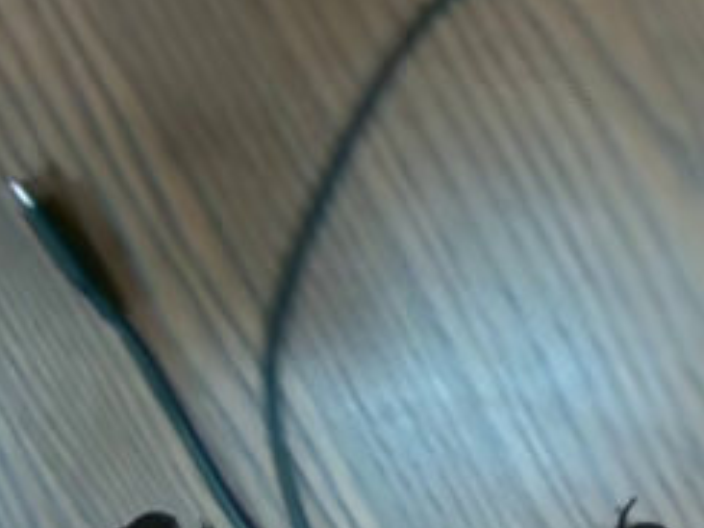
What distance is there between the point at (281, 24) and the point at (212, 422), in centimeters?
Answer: 10.4
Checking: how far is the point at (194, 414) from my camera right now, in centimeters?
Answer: 24.7
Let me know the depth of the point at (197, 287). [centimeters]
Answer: 24.4
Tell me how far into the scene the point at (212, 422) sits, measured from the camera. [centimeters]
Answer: 24.8
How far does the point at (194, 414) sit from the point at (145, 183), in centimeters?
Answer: 6.1
